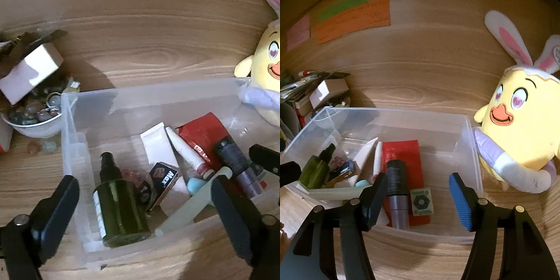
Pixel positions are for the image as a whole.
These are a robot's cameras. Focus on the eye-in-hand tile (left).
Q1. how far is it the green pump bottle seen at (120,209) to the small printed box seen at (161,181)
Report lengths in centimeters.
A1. ~5.6 centimeters

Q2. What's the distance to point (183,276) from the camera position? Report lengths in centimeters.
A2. ~15.9 centimeters

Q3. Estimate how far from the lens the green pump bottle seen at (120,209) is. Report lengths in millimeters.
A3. ~161 millimeters

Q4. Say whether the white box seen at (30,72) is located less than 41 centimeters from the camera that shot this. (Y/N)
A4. Y

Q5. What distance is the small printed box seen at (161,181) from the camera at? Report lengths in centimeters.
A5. ~20.1 centimeters

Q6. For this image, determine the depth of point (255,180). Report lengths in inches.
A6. ~7.9 inches

